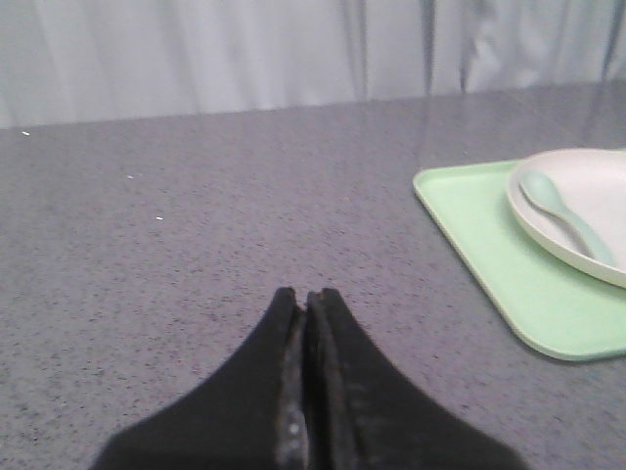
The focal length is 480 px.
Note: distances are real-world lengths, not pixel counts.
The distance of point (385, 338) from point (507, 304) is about 10.4 centimetres.
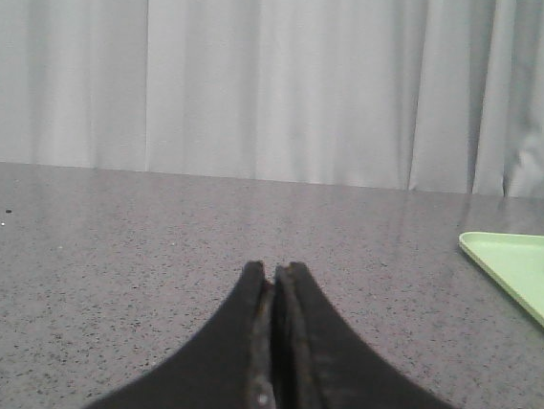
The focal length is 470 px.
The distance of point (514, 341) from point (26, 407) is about 31.4 centimetres.
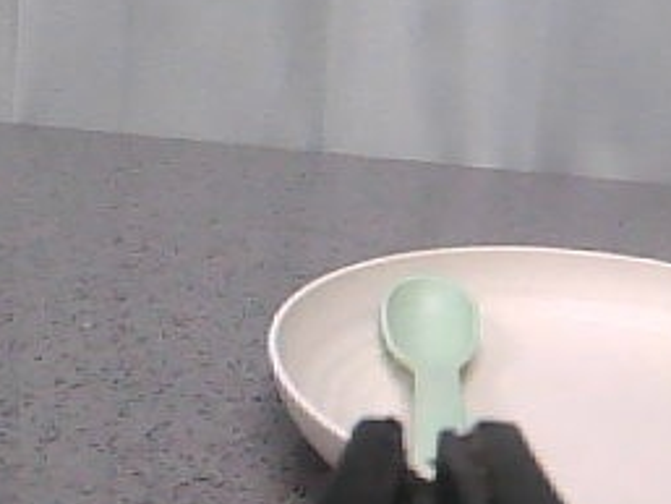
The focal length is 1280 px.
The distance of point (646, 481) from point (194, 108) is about 45.6 centimetres.
